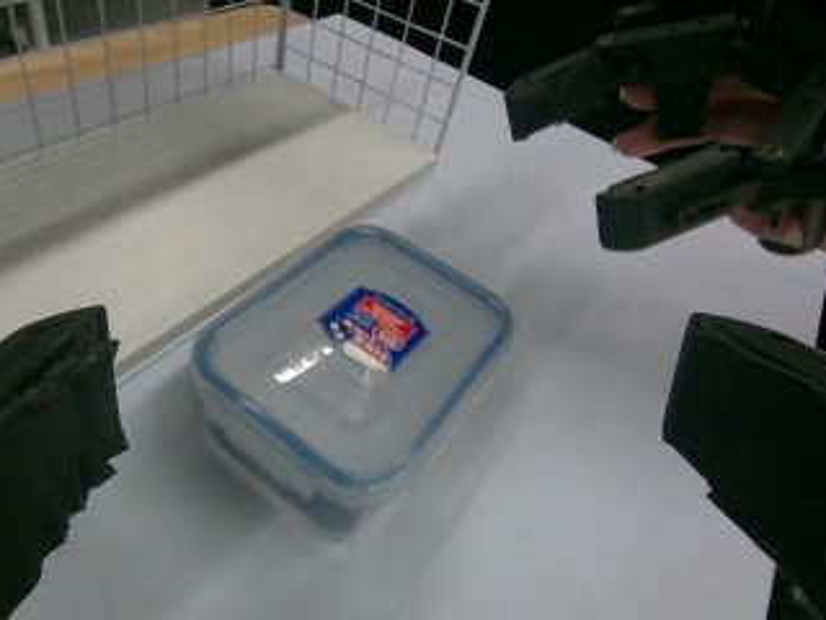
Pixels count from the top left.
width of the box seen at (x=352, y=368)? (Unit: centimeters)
9.3
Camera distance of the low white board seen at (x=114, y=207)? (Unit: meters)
0.302
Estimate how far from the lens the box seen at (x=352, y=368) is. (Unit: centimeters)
21.0
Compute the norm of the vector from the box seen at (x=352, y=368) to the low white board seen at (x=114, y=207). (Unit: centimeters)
17.4
